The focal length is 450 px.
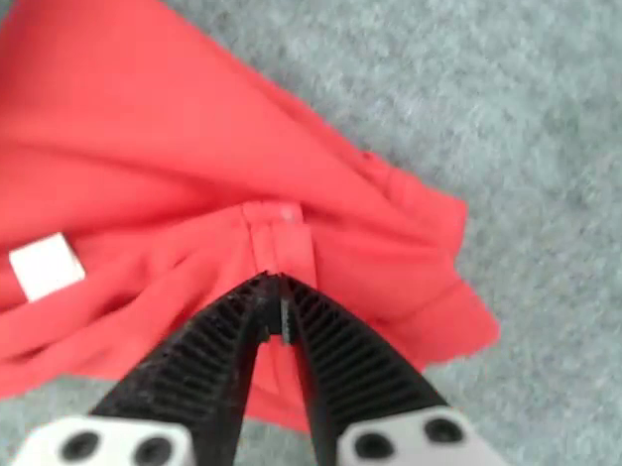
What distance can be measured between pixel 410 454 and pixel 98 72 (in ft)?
0.435

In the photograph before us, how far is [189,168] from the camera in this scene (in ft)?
0.470

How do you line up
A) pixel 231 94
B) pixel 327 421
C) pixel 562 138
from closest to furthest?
pixel 327 421
pixel 231 94
pixel 562 138

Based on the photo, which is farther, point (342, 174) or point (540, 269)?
point (540, 269)

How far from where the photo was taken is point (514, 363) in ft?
0.671

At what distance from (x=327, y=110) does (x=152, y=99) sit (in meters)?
0.059

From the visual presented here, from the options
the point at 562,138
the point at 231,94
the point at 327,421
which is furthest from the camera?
the point at 562,138

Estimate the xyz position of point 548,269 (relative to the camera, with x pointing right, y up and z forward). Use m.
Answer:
(0.099, -0.015, 0.191)

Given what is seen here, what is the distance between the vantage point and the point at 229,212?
152 mm

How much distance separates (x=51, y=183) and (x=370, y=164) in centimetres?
10.5

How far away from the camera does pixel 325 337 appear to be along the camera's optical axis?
0.345 feet

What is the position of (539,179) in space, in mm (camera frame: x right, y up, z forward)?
(89, 21, 177)

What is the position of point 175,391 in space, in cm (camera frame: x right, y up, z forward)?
(-2.6, -3.0, 8.7)

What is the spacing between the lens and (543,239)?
186mm

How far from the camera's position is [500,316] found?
0.195 m

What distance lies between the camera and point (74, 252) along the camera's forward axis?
0.493 feet

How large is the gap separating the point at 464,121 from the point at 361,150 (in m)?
0.040

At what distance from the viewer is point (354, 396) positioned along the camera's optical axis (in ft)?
0.287

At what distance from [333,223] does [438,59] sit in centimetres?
6.9

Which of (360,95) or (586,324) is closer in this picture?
(360,95)

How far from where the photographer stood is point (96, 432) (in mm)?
74

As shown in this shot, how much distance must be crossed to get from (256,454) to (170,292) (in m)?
0.099

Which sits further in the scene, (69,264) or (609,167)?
(609,167)
